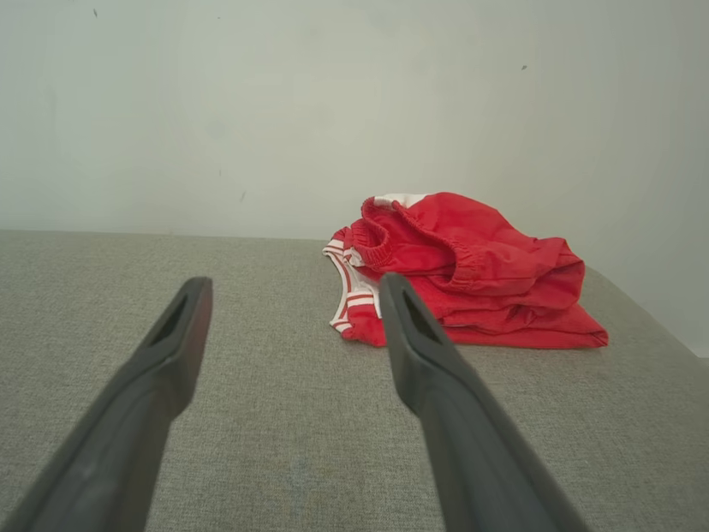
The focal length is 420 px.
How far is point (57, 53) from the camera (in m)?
0.525
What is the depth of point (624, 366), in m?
0.310
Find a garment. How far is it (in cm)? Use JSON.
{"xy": [494, 277], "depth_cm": 30.2}
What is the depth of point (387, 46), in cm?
51.6
